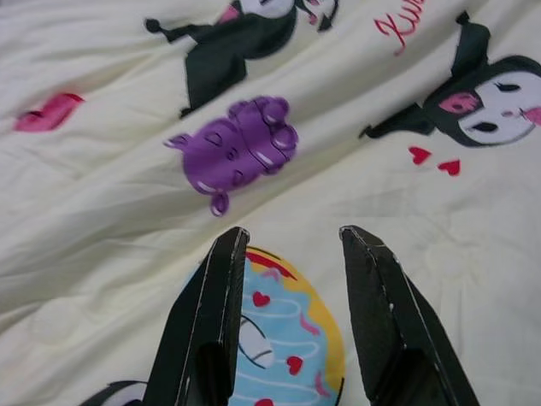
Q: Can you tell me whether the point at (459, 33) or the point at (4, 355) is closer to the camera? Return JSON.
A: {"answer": "point at (4, 355)"}
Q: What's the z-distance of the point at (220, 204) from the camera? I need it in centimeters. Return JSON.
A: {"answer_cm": 30.0}
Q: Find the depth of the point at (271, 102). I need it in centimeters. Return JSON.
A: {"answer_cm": 29.8}
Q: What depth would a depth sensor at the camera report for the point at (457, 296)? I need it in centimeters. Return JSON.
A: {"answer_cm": 27.9}
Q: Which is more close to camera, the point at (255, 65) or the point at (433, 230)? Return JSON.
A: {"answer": "point at (433, 230)"}
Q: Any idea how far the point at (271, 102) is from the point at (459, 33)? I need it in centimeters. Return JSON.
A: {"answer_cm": 26.3}
